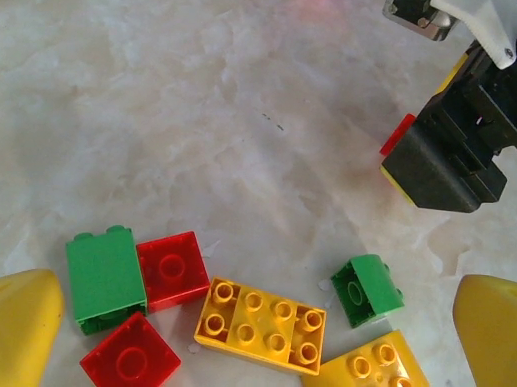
- please estimate depth for the long yellow eight-stud brick at <263, 325>
- 197 mm.
- whats the distance gripper tips -> the square red brick at <173, 268>
- 121 mm.
- What lateral offset do the fingertips have to make up to be aligned with the long yellow eight-stud brick at <263, 325>?
- 3 mm right.
- would 200 mm of forward travel leave the gripper short of the small green brick at <369, 290>
- No.
- What lateral offset do the fingertips have to make up to be aligned with the small green brick at <369, 290>?
- 59 mm right.
